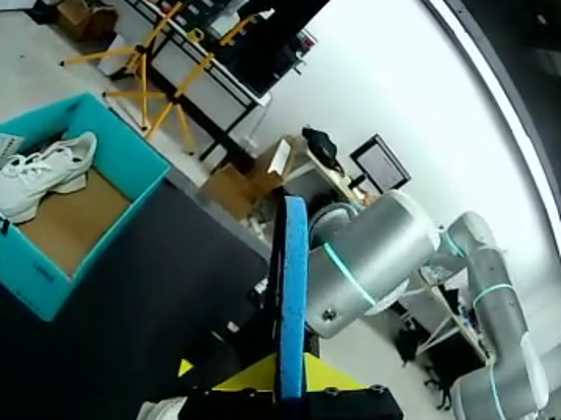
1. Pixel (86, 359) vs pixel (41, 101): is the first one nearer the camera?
yes
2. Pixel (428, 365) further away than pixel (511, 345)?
yes
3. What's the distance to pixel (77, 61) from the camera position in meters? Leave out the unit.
2.24
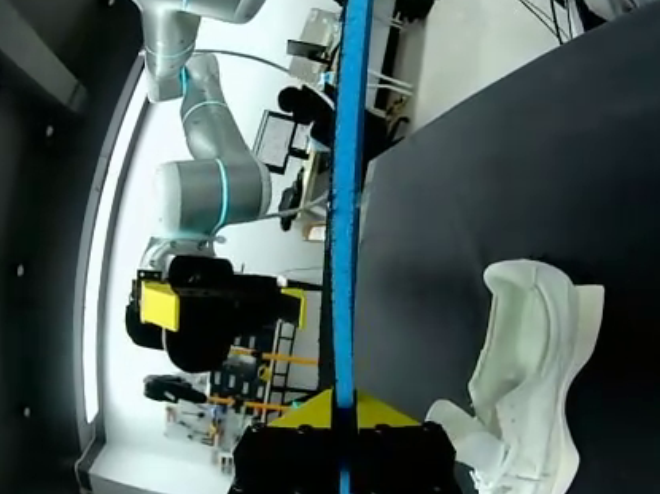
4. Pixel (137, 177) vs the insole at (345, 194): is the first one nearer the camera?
no
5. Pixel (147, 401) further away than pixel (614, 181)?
yes
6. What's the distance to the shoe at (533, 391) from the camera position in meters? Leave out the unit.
0.21
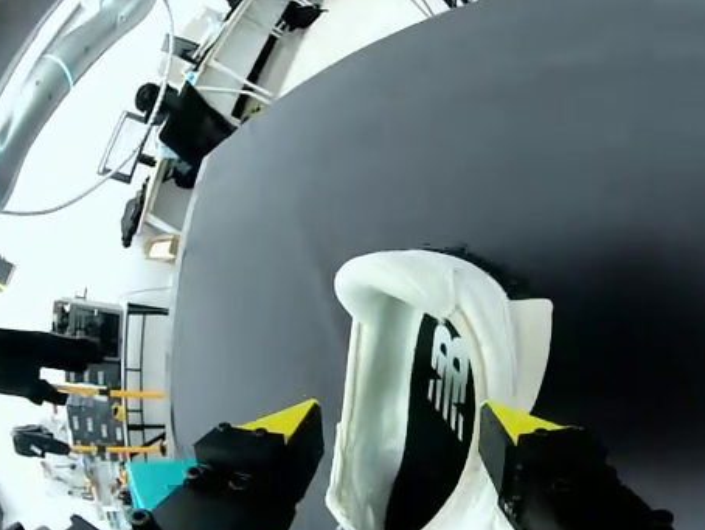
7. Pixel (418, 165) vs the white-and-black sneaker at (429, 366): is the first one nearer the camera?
no
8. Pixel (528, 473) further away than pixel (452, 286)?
no
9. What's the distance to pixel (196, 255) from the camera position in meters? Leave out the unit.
0.65
